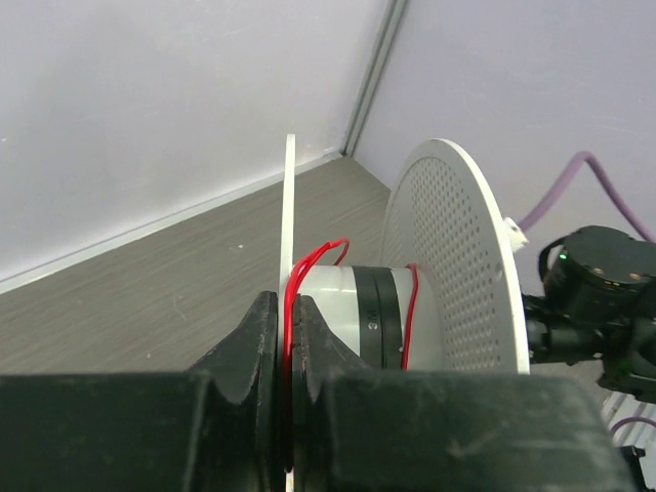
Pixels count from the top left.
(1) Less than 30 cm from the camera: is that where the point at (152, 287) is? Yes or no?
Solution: No
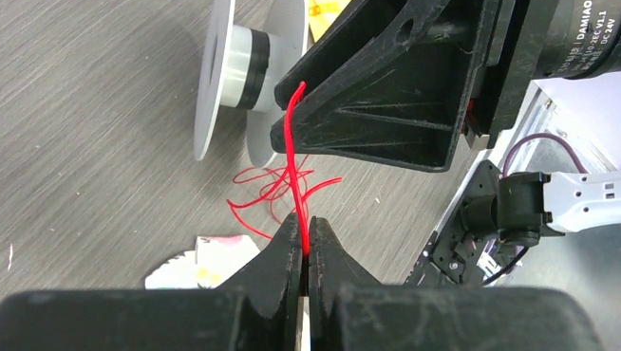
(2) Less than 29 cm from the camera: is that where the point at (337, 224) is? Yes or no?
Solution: No
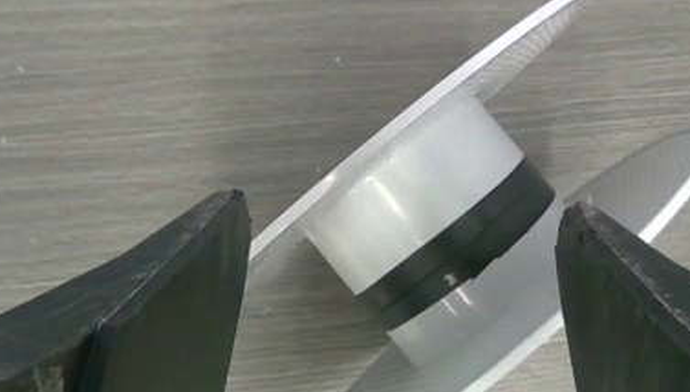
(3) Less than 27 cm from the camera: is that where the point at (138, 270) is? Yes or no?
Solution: Yes
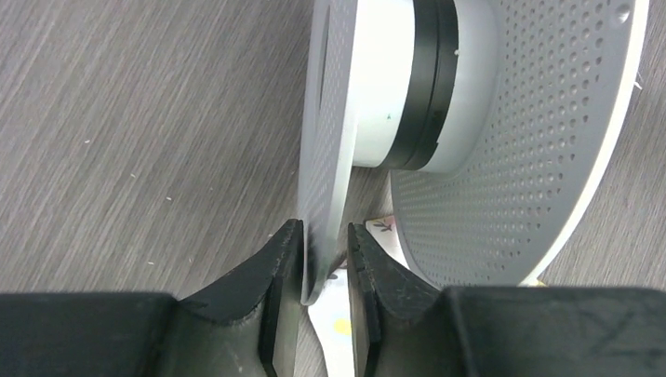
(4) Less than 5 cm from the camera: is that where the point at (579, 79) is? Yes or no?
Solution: No
